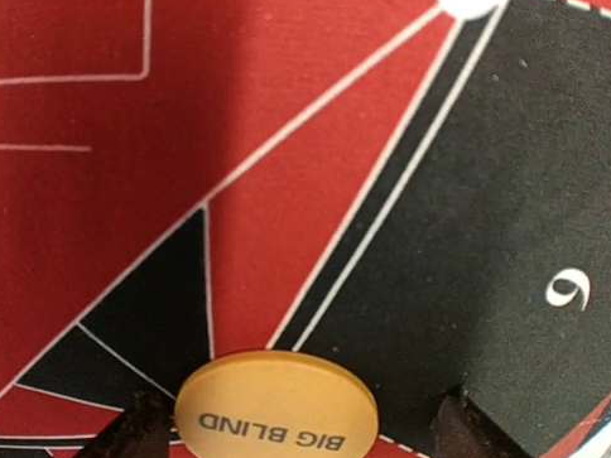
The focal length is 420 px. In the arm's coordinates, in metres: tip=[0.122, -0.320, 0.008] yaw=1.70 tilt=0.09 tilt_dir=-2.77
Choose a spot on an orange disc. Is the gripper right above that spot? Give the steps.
Orange disc: pixel (277, 419)
Going straight down, the gripper lands at: (302, 419)
Offset right in the image: about -0.005 m
Offset up in the image: about 0.006 m
Image right, in the arm's axes = (cos(yaw), sin(yaw)) = (cos(1.70), sin(1.70)) = (-0.129, 0.992)
Image up, in the arm's axes = (-sin(yaw), cos(yaw)) = (-0.992, -0.129)
Move = offset right * image right + offset up * image up = -0.005 * (-0.129, 0.992) + 0.006 * (-0.992, -0.129) = (-0.005, -0.006) m
New position = tip + move = (0.122, -0.320) + (-0.005, -0.006) = (0.117, -0.326) m
Distance to move = sqrt((-0.005)^2 + (-0.006)^2) = 0.008 m
Lined up (within 0.02 m)? 0.008 < 0.02, so yes
